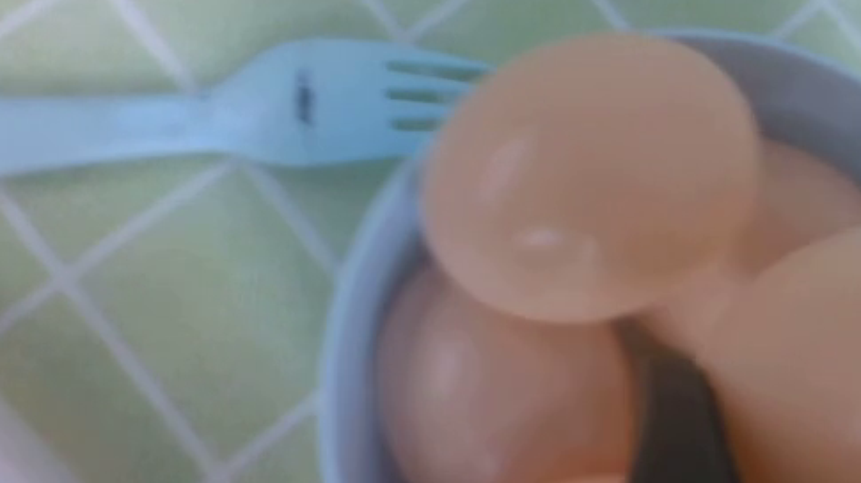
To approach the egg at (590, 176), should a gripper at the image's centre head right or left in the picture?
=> right
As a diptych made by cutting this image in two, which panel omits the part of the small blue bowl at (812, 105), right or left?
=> left
